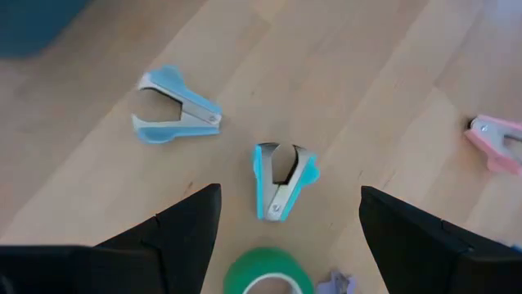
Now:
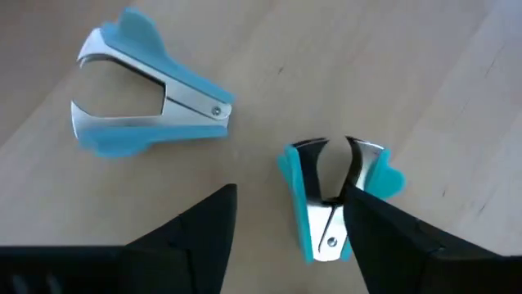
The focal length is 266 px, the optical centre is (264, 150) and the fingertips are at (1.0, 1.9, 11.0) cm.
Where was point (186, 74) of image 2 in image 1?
[195, 97]
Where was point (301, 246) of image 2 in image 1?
[256, 210]
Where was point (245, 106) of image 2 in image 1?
[230, 116]
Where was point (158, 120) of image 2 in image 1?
[179, 124]
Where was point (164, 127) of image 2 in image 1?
[182, 127]
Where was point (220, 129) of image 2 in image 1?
[214, 130]
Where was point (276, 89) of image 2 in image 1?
[250, 105]
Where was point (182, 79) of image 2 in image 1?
[192, 100]
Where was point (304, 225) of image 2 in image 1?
[259, 197]
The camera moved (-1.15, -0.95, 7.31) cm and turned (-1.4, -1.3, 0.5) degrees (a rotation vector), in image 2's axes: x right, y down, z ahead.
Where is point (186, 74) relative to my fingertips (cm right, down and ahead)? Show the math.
Same point in image 1: (195, 97)
Lens distortion: small
Corrected for the turn = (195, 97) rotated by (1.4, 1.3, -0.5) degrees = (201, 91)
Parallax in y = 91 - 74 = 17 px
Pixels from centre = 91 - 150 = -59 px
Depth = (focal length * move down - pixels from centre * move ahead) / parallax = (266 * (-0.95) - (-59) * 7.31) / 17 = (-252.7 - (-431.29)) / 17 = 178.59 / 17 = 10.5 cm
Right of the camera = (x - centre x) * depth / focal length = (186 - 264) * 10.5 / 266 = -3.1 cm
Down from the camera = (y - centre y) * depth / focal length = (74 - 150) * 10.5 / 266 = -3.0 cm
From the fingertips = (right, down, depth) - fingertips = (-3.1, -3.0, 10.5) - (1.0, 1.9, 11.0) = (-4.1, -4.9, -0.5) cm
Between the fingers? no
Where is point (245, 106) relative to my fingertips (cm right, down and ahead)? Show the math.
Same point in image 1: (230, 116)
Lens distortion: small
Corrected for the turn = (230, 116) rotated by (1.4, 1.3, -0.5) degrees = (236, 110)
Parallax in x = 236 - 245 = -9 px, too small to triangulate
Estimated depth: about 11.6 cm
Right of the camera = (x - centre x) * depth / focal length = (245 - 264) * 11.6 / 266 = -0.8 cm
Down from the camera = (y - centre y) * depth / focal length = (106 - 150) * 11.6 / 266 = -1.9 cm
From the fingertips = (right, down, depth) - fingertips = (-0.8, -1.9, 11.6) - (1.0, 1.9, 11.0) = (-1.8, -3.8, 0.6) cm
Between the fingers? no
